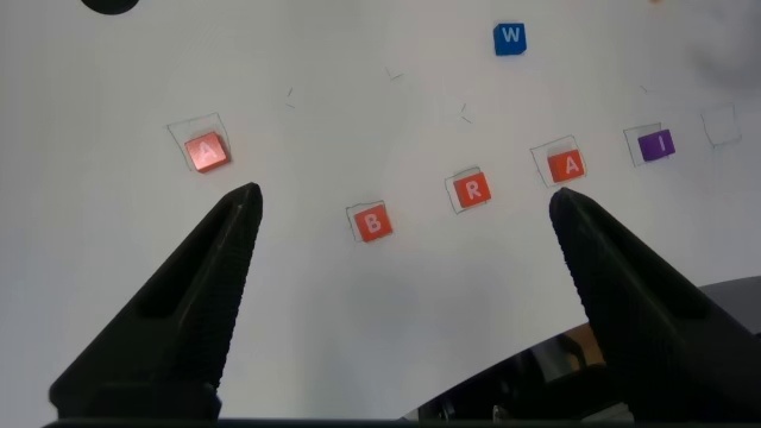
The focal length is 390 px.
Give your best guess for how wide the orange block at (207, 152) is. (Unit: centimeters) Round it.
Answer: 3 centimeters
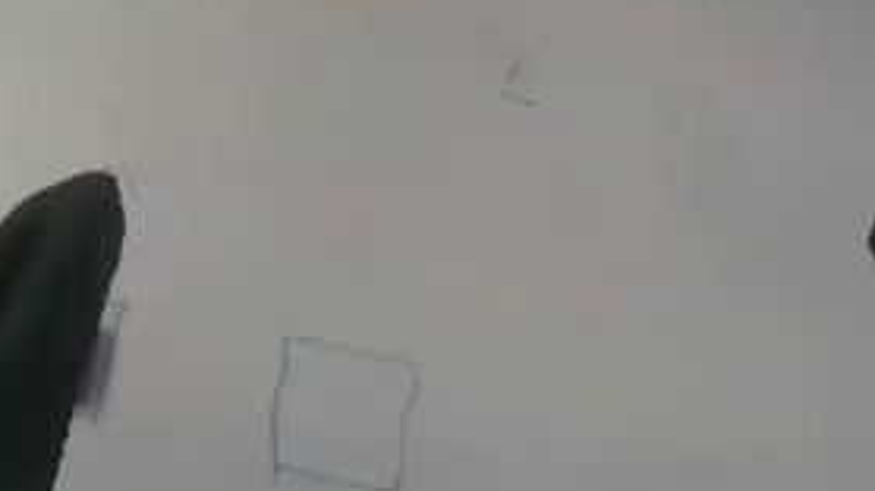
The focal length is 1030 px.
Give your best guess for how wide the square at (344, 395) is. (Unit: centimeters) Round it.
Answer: 5 centimeters
